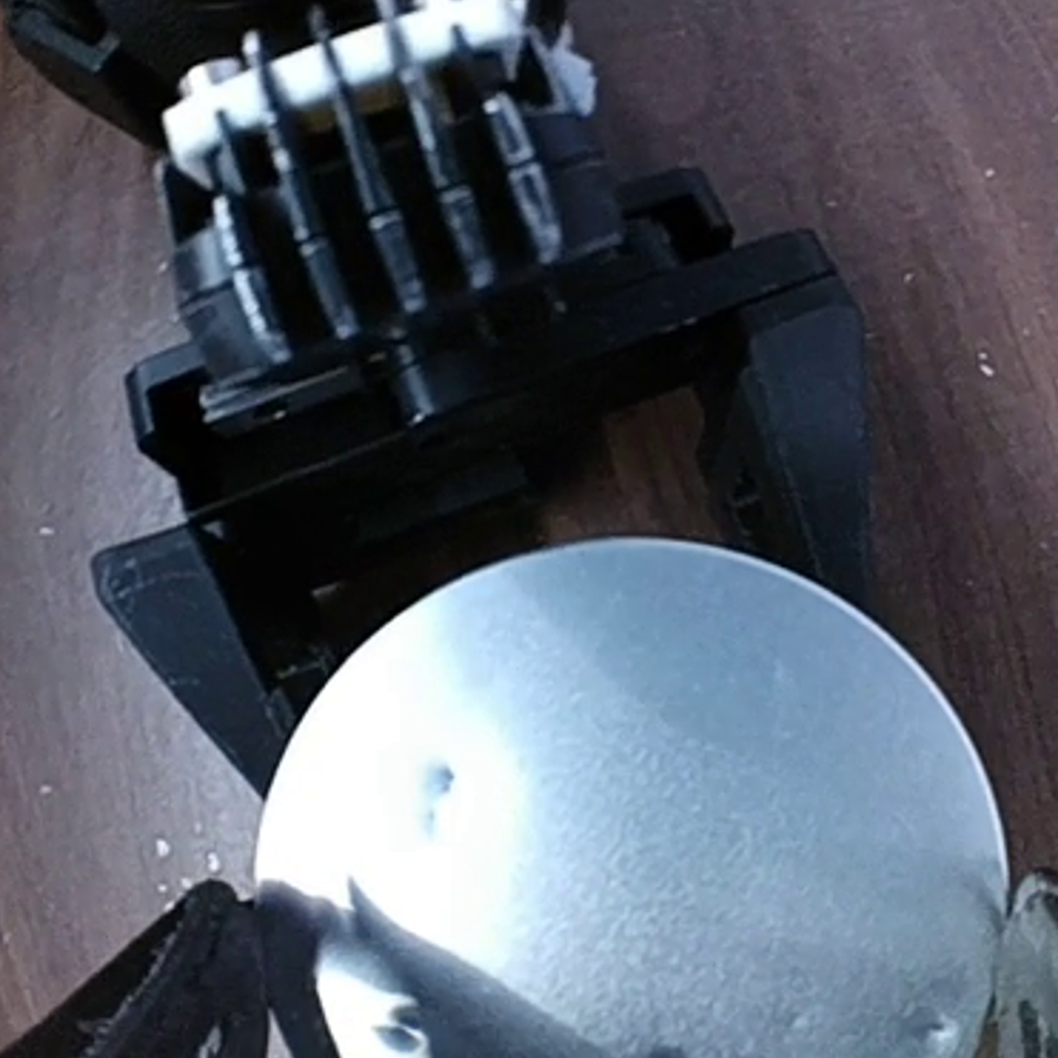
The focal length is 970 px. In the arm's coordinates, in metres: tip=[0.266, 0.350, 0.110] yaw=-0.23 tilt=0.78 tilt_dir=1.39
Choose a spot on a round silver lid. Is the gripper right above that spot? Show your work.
Round silver lid: at (634, 831)
Where the gripper would land: (628, 942)
Error right in the image ≈ 0.001 m
Error up in the image ≈ 0.013 m
Image right, in the arm's axes = (cos(yaw), sin(yaw)) = (cos(-0.23), sin(-0.23)) = (0.974, -0.228)
Image up, in the arm's axes = (-sin(yaw), cos(yaw)) = (0.228, 0.974)
Move = error right × image right + error up × image up = 0.001 × (0.974, -0.228) + 0.013 × (0.228, 0.974) = (0.004, 0.012) m
Target = tip + move = (0.266, 0.350) + (0.004, 0.012) = (0.270, 0.362) m
Distance to move = √(0.004² + 0.012²) = 0.013 m
Lined up (within 0.02 m)? 0.013 < 0.02, so yes
